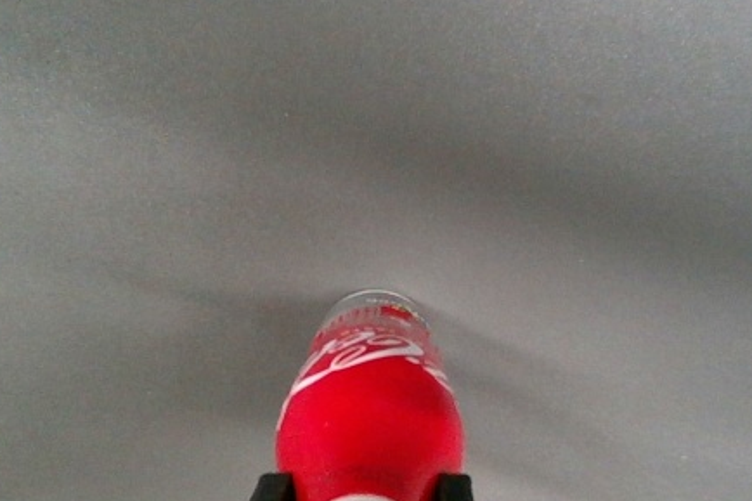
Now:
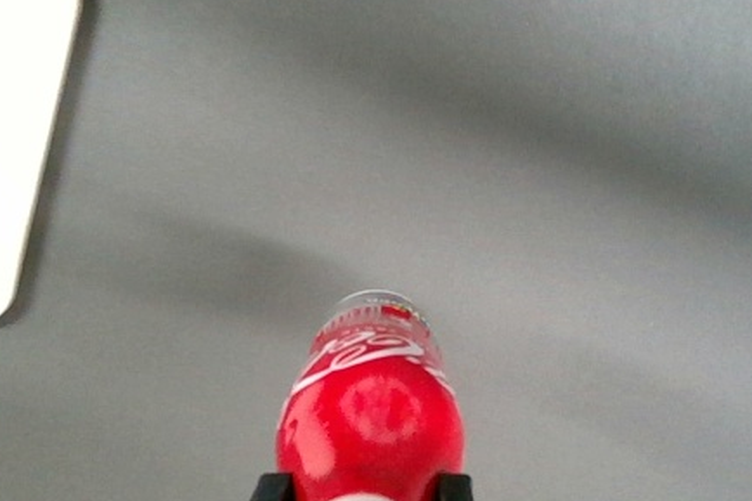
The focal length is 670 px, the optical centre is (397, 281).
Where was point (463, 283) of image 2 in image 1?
hidden
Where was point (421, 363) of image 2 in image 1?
moved
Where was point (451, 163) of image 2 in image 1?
[344, 228]
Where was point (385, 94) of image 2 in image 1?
[225, 126]
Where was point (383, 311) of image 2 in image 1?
moved
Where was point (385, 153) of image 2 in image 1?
[236, 220]
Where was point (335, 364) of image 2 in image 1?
moved
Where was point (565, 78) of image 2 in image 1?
[513, 76]
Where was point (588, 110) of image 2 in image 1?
[555, 123]
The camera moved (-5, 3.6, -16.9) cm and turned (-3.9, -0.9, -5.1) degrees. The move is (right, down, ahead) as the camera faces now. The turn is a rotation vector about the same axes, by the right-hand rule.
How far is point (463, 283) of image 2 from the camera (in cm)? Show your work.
Same point in image 1: hidden, so can't triangulate
Estimated depth ≈ 45.7 cm
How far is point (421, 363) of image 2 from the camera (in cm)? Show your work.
Same point in image 1: it moved, so can't triangulate
Estimated depth ≈ 17.2 cm
